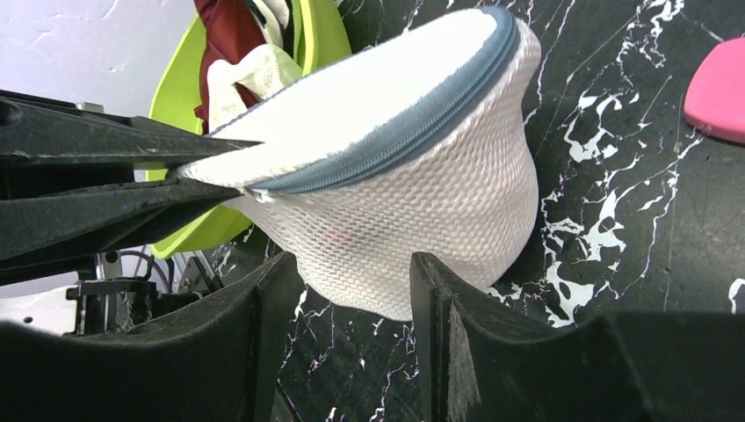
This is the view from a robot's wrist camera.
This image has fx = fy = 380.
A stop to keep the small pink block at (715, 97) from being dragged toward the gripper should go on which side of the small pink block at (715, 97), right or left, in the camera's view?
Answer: left
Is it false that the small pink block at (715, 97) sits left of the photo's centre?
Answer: yes
